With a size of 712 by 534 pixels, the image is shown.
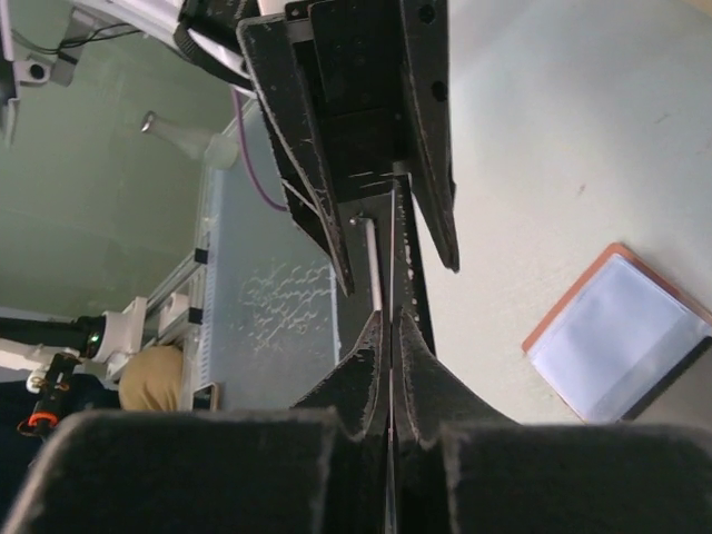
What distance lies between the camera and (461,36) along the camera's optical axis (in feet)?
1.70

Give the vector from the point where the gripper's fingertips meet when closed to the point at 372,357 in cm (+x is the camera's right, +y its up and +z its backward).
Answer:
(-0.8, -0.3, 4.6)

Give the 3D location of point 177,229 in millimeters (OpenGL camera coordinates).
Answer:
(-626, 131, -1751)

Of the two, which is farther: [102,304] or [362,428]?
[102,304]

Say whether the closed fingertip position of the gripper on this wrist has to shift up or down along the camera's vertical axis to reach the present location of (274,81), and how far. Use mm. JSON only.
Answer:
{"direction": "up", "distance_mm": 96}

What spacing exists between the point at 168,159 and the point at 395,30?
5.001 feet

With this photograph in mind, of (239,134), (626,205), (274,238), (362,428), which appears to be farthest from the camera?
(239,134)

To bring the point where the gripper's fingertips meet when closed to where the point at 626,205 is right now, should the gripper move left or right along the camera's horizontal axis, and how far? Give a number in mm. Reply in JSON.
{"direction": "right", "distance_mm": 180}

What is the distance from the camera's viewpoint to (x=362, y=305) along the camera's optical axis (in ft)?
1.71

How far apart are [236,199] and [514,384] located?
67.1cm

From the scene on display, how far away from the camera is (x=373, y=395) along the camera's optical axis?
0.275 feet

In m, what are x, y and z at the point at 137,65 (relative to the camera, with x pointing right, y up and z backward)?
(-0.626, 0.581, -1.429)

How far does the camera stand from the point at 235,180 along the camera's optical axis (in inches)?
36.59

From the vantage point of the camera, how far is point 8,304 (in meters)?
1.82

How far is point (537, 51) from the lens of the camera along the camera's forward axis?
0.42 meters

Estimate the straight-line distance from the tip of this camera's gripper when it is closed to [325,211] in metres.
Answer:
0.08

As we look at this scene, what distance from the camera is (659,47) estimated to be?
0.33 m

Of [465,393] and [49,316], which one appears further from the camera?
[49,316]

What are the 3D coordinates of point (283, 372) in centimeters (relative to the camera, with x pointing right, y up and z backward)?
(-9.0, -13.2, -61.2)

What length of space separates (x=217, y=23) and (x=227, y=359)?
565 mm

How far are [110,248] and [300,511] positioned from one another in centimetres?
191.0

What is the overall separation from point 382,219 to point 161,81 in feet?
3.99

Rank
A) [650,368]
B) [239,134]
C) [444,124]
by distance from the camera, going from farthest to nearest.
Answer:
[239,134] → [650,368] → [444,124]

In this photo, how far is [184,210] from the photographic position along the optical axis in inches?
67.27

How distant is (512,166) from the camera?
1.355ft

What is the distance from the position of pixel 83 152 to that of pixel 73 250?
1.260ft

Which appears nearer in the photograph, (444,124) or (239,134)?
(444,124)
